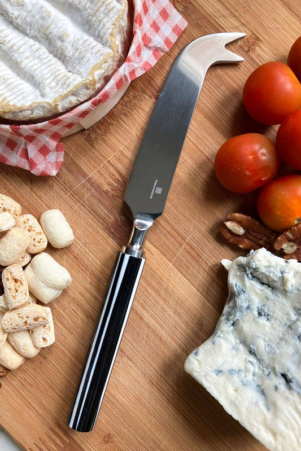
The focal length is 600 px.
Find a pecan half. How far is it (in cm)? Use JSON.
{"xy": [247, 232], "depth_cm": 32.2}
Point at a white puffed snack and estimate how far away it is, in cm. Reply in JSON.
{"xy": [46, 277], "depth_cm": 31.0}
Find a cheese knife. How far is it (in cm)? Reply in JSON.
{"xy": [147, 210], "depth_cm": 31.9}
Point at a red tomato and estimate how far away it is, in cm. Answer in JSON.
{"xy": [246, 162], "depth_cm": 30.3}
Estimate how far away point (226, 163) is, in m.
0.307
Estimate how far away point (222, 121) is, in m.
0.329
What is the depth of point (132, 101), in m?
0.329
